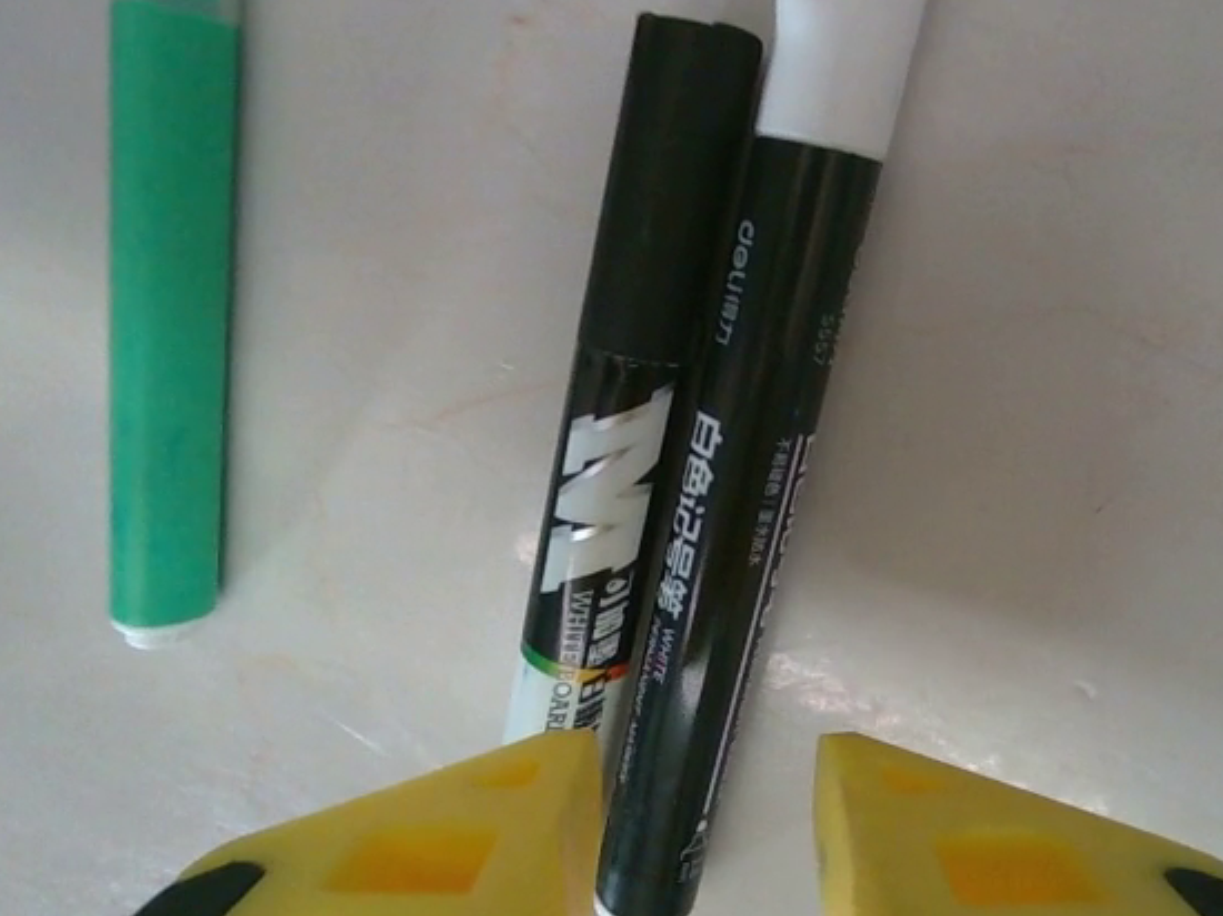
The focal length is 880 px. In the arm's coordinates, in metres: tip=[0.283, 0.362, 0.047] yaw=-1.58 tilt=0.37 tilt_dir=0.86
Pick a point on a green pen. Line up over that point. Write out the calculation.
Green pen: pixel (170, 327)
Going straight down, the gripper lands at: (753, 686)
Gap right in the image: about -0.090 m
Gap up in the image: about 0.044 m
Image right, in the arm's axes = (cos(yaw), sin(yaw)) = (cos(-1.58), sin(-1.58)) = (-0.009, -1.000)
Image up, in the arm's axes = (-sin(yaw), cos(yaw)) = (1.000, -0.009)
Move = gap right * image right + gap up * image up = -0.090 * (-0.009, -1.000) + 0.044 * (1.000, -0.009) = (0.045, 0.090) m
Goal = tip + move = (0.283, 0.362) + (0.045, 0.090) = (0.328, 0.452) m
Length of the move = sqrt(0.045^2 + 0.090^2) = 0.101 m
Lined up before the move (within 0.02 m)? 0.101 >= 0.02, so no
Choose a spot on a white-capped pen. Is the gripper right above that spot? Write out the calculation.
White-capped pen: pixel (734, 485)
Going straight down, the gripper lands at: (753, 686)
Gap right in the image: about -0.002 m
Gap up in the image: about 0.028 m
Image right, in the arm's axes = (cos(yaw), sin(yaw)) = (cos(-1.58), sin(-1.58)) = (-0.009, -1.000)
Image up, in the arm's axes = (-sin(yaw), cos(yaw)) = (1.000, -0.009)
Move = gap right * image right + gap up * image up = -0.002 * (-0.009, -1.000) + 0.028 * (1.000, -0.009) = (0.028, 0.002) m
Goal = tip + move = (0.283, 0.362) + (0.028, 0.002) = (0.311, 0.364) m
Length of the move = sqrt(0.028^2 + 0.002^2) = 0.028 m
Lined up (within 0.02 m)? 0.028 >= 0.02, so no
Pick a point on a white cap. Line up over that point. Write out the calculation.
White cap: pixel (857, 18)
Going straight down, the gripper lands at: (753, 686)
Gap right in the image: about 0.010 m
Gap up in the image: about 0.079 m
Image right, in the arm's axes = (cos(yaw), sin(yaw)) = (cos(-1.58), sin(-1.58)) = (-0.009, -1.000)
Image up, in the arm's axes = (-sin(yaw), cos(yaw)) = (1.000, -0.009)
Move = gap right * image right + gap up * image up = 0.010 * (-0.009, -1.000) + 0.079 * (1.000, -0.009) = (0.079, -0.011) m
Goal = tip + move = (0.283, 0.362) + (0.079, -0.011) = (0.362, 0.351) m
Length of the move = sqrt(0.079^2 + (-0.011)^2) = 0.080 m
Lined up before the move (within 0.02 m)? 0.080 >= 0.02, so no
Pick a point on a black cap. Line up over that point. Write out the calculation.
Black cap: pixel (683, 150)
Going straight down, the gripper lands at: (753, 686)
Gap right in the image: about -0.009 m
Gap up in the image: about 0.066 m
Image right, in the arm's axes = (cos(yaw), sin(yaw)) = (cos(-1.58), sin(-1.58)) = (-0.009, -1.000)
Image up, in the arm's axes = (-sin(yaw), cos(yaw)) = (1.000, -0.009)
Move = gap right * image right + gap up * image up = -0.009 * (-0.009, -1.000) + 0.066 * (1.000, -0.009) = (0.066, 0.008) m
Goal = tip + move = (0.283, 0.362) + (0.066, 0.008) = (0.349, 0.370) m
Length of the move = sqrt(0.066^2 + 0.008^2) = 0.066 m
Lined up before the move (within 0.02 m)? 0.066 >= 0.02, so no
